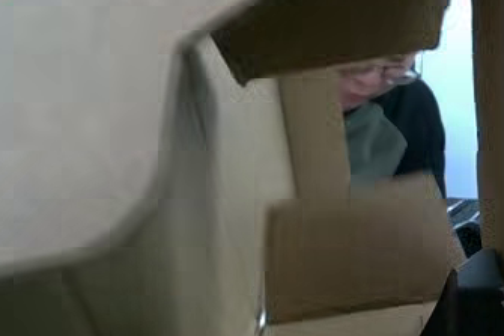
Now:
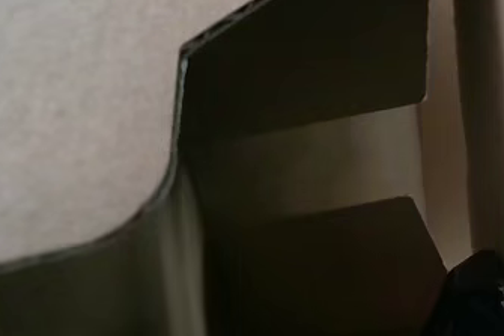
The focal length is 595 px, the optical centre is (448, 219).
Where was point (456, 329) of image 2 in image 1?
on the gripper
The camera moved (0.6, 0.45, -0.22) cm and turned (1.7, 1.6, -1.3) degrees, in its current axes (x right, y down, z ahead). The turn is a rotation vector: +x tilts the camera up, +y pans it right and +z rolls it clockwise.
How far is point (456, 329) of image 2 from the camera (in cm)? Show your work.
Match in image 1: it moves with the camera, so can't triangulate
Estimated depth ≈ 7.1 cm
